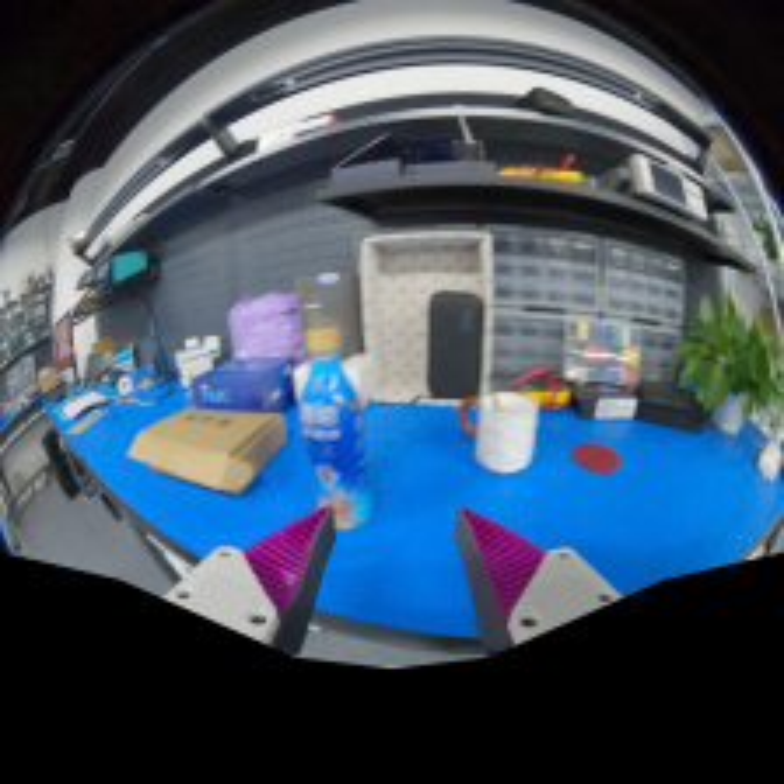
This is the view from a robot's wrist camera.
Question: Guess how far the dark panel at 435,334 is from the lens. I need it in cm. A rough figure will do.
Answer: 56

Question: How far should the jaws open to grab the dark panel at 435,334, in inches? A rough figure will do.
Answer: 4

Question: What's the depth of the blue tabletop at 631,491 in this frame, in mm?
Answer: 271

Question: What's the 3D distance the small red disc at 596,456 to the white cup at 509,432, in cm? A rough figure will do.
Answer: 16

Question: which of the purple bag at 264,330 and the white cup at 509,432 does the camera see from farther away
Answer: purple bag

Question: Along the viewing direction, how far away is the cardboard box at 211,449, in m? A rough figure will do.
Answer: 0.32

